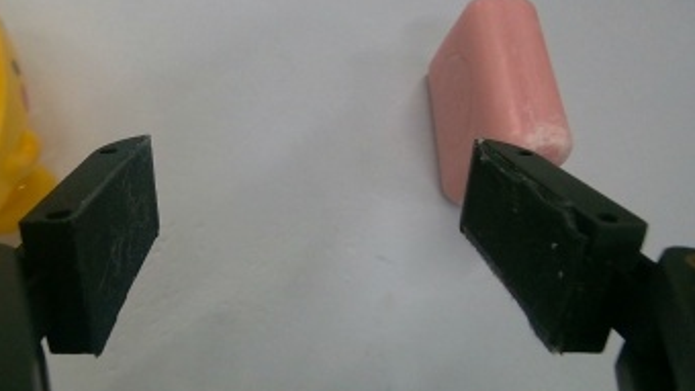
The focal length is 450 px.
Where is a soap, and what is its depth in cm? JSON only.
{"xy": [491, 78], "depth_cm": 16.5}
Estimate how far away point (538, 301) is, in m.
0.08
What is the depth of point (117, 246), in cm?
8.6
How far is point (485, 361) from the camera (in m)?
0.17
